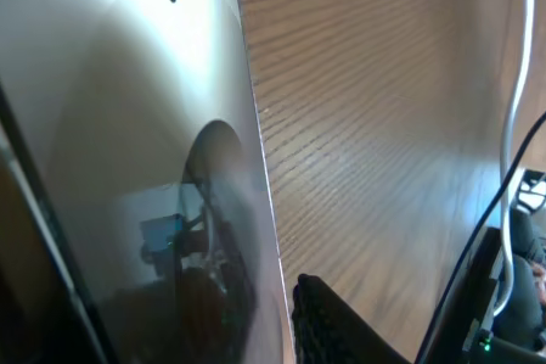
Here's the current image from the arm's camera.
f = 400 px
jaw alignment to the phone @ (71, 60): left by 0.9 inches; up by 2.3 inches
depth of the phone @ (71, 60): 2.5 inches
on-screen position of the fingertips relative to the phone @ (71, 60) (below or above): below
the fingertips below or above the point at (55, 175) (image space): below
